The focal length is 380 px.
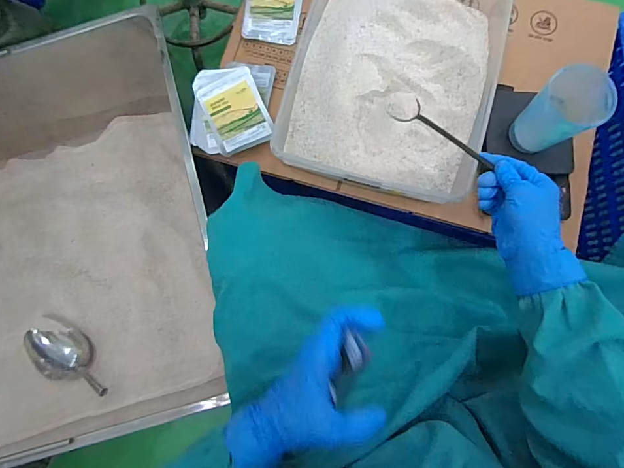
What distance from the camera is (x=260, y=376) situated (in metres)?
0.439

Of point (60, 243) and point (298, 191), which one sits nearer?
point (298, 191)

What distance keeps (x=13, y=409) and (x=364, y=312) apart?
0.750 meters

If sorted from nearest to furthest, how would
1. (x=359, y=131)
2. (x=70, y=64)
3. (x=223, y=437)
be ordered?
(x=223, y=437) → (x=359, y=131) → (x=70, y=64)

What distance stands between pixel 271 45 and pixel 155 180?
42.7 centimetres

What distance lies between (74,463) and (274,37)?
119.6 centimetres

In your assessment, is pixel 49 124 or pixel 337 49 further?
pixel 49 124

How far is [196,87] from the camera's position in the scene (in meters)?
0.597

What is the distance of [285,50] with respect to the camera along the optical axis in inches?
24.56

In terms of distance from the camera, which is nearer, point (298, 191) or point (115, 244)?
point (298, 191)

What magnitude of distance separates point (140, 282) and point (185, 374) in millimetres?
246

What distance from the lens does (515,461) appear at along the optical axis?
430mm

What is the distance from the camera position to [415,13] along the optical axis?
605 mm

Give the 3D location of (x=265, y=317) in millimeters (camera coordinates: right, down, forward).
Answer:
(-55, 99, 446)

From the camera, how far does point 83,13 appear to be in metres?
1.102

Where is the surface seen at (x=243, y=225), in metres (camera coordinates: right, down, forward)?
(-0.084, -0.010, 0.458)

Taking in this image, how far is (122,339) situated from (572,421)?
0.771 meters

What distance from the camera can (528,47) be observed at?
622 mm

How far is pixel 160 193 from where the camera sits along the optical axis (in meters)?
0.870

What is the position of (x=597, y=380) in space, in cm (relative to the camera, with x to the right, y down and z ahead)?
(26.2, 13.4, 34.9)

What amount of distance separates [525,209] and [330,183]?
0.275 meters

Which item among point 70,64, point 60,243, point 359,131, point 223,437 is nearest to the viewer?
point 223,437

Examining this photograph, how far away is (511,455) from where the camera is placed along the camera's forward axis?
435 millimetres
